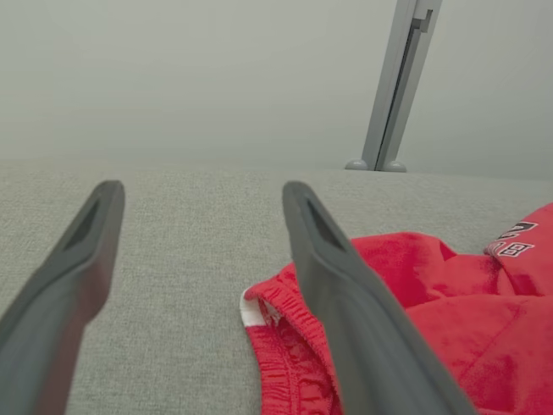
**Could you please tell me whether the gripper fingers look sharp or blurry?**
The gripper fingers look somewhat blurry.

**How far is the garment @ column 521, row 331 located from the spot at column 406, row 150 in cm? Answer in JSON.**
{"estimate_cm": 60.9}

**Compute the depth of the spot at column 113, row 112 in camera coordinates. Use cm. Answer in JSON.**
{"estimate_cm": 68.5}

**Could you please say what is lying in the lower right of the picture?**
It is a crumpled red garment with an elasticated-looking edge.

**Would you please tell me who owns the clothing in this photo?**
Sorry, the photo can't tell me that.

